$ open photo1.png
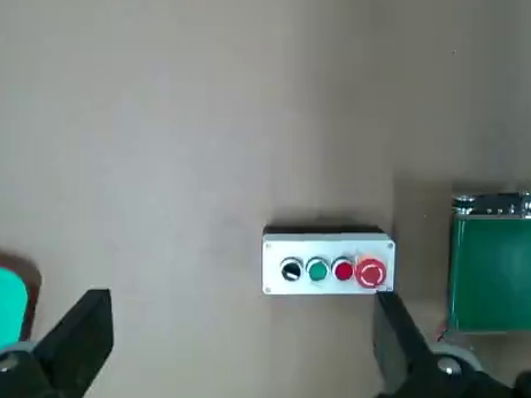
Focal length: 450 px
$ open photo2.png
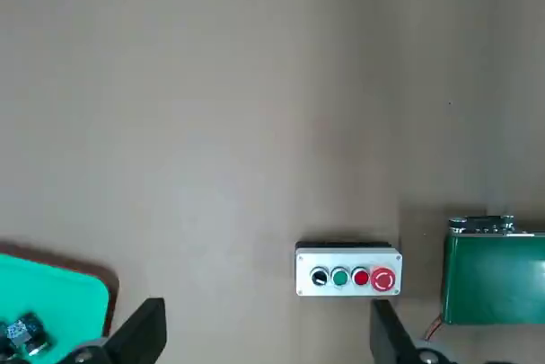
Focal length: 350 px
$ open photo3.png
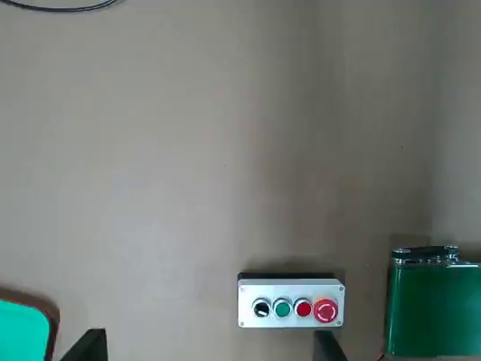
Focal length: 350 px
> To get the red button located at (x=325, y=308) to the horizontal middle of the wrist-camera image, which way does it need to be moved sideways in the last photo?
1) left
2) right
1) left
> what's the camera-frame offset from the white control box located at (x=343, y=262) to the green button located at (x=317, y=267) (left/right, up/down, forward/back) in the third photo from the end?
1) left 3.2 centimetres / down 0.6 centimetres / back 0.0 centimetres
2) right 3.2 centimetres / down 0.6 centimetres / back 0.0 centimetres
1) left 3.2 centimetres / down 0.6 centimetres / back 0.0 centimetres
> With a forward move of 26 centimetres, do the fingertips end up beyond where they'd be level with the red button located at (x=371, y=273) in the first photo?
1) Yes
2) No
2) No
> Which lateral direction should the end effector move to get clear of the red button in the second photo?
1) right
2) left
2) left
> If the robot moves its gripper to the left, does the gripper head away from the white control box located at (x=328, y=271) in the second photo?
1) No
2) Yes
2) Yes
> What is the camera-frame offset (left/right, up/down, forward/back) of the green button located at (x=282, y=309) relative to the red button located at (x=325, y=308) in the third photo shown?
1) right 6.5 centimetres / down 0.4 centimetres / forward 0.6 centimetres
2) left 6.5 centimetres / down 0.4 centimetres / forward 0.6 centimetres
2) left 6.5 centimetres / down 0.4 centimetres / forward 0.6 centimetres
